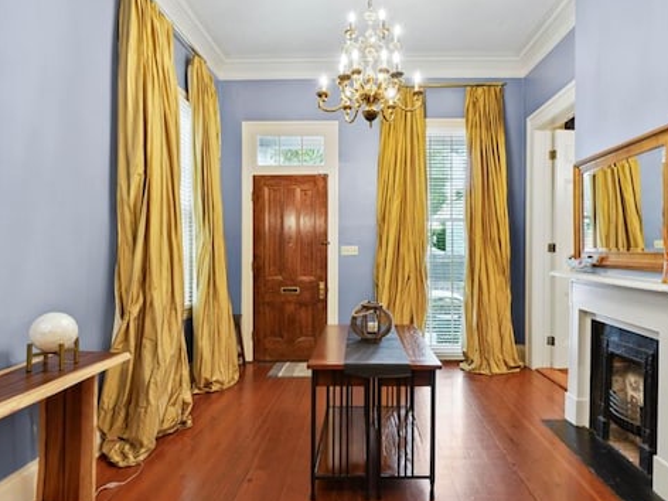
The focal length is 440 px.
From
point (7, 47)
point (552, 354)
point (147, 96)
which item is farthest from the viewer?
point (552, 354)

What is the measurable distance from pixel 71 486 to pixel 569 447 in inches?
110

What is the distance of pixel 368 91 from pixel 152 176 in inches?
59.3

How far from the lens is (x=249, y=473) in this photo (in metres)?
2.50

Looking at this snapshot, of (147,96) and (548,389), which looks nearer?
(147,96)

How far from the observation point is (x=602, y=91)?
275cm

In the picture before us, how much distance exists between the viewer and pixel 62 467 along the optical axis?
2243 millimetres

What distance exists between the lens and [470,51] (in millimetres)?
4423

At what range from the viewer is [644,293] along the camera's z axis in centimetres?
220

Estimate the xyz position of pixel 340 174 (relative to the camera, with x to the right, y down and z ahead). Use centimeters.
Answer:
(8, -82, 477)

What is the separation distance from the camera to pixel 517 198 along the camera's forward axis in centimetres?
455

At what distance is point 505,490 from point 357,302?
107 inches

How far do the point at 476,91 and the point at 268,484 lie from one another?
4.13m

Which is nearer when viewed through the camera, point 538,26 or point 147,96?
point 147,96

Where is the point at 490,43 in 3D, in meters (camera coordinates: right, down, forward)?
(1.56, -2.06, 4.23)

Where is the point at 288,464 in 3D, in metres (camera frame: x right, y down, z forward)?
(-0.26, 1.25, 2.57)

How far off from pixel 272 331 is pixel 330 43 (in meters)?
3.05

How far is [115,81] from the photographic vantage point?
9.64 ft

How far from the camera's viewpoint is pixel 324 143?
4809mm

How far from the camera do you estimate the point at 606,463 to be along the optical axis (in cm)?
243

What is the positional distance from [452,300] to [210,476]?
305cm

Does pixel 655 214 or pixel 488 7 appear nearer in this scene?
pixel 655 214

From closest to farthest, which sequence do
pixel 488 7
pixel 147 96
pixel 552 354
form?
1. pixel 147 96
2. pixel 488 7
3. pixel 552 354
